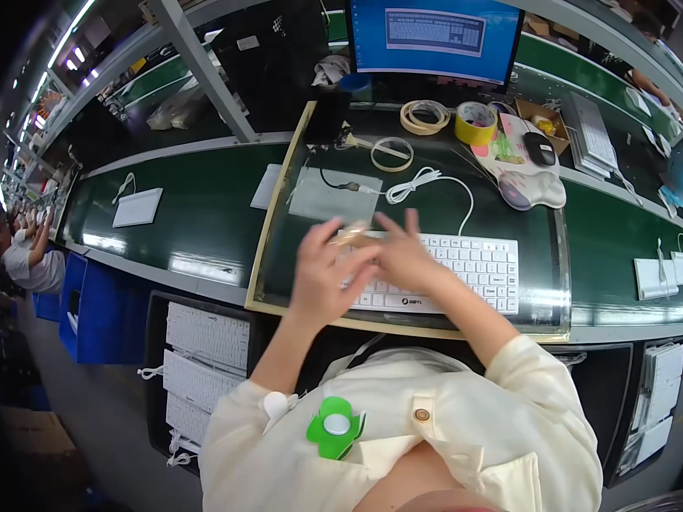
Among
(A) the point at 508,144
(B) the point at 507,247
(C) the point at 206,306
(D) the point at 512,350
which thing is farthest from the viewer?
(C) the point at 206,306

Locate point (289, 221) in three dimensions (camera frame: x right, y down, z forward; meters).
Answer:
(-0.106, -0.070, 0.525)

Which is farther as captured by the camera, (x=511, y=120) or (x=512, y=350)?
(x=511, y=120)

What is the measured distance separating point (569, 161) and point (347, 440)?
0.84 m

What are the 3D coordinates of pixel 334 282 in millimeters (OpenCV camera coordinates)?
(-8, 30, 300)

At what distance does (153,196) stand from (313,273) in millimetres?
775

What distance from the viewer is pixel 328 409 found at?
229mm

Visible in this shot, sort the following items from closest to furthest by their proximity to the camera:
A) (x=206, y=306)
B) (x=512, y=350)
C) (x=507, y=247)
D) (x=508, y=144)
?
(x=512, y=350)
(x=507, y=247)
(x=508, y=144)
(x=206, y=306)

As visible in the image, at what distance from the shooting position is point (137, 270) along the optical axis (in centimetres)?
63.1

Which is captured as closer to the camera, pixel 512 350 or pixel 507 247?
pixel 512 350

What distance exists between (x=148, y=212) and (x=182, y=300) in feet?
1.11

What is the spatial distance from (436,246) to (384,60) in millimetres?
527

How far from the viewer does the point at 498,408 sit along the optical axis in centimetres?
18.6

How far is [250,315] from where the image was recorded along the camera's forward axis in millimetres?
570

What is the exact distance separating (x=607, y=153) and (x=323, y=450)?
0.91m

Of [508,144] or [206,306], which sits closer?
[508,144]

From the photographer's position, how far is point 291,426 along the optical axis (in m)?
0.23

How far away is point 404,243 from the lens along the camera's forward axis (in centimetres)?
35.4

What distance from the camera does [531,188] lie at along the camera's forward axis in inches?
15.33

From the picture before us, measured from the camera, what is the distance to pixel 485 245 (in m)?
0.38

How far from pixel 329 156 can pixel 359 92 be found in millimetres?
181

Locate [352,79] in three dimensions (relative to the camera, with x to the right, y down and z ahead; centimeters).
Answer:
(1.3, -43.6, 54.9)

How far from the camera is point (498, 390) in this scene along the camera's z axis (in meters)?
0.21
